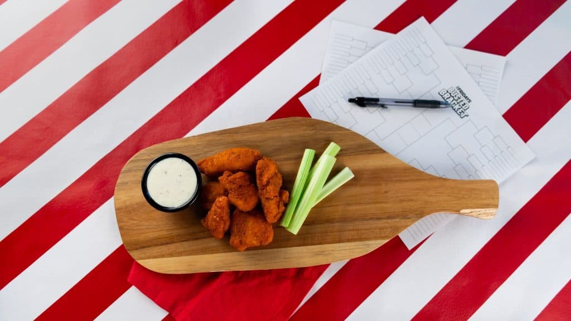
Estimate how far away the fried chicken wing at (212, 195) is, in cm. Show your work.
Opposite edges: (201, 205), (224, 187)
True size ≈ 3.6 cm
Apparent size = sqrt((224 - 201)^2 + (205 - 187)^2) = 29 px
Focal length ≈ 610 px
Depth = focal length * true size / apparent size = 610 * 3.6 / 29 = 75.7 cm
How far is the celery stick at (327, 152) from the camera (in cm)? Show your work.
Opposite edges: (335, 142), (309, 178)
True size ≈ 5.8 cm
Apparent size = sqrt((335 - 309)^2 + (178 - 142)^2) = 44 px
Depth = focal length * true size / apparent size = 610 * 5.8 / 44 = 80.4 cm
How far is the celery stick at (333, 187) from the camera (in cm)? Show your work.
Opposite edges: (314, 204), (353, 173)
True size ≈ 6.5 cm
Apparent size = sqrt((353 - 314)^2 + (204 - 173)^2) = 50 px
Depth = focal length * true size / apparent size = 610 * 6.5 / 50 = 79.3 cm
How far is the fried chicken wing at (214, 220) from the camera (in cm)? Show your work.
Opposite edges: (227, 197), (207, 229)
True size ≈ 4.7 cm
Apparent size = sqrt((227 - 207)^2 + (229 - 197)^2) = 38 px
Depth = focal length * true size / apparent size = 610 * 4.7 / 38 = 75.4 cm
